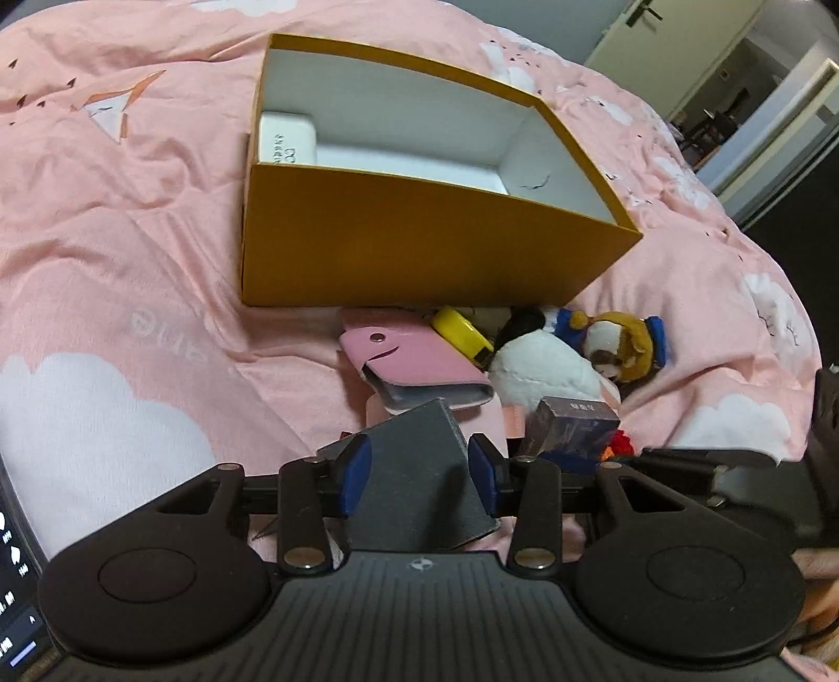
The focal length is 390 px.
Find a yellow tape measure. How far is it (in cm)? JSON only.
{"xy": [462, 328], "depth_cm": 26.7}
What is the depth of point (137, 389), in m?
0.116
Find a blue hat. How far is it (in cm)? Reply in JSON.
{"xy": [659, 341], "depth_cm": 25.8}
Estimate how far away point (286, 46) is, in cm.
23.5
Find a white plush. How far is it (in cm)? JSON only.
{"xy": [546, 368], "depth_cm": 25.2}
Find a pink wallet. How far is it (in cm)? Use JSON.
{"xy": [420, 362], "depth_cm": 23.1}
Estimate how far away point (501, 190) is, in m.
0.403
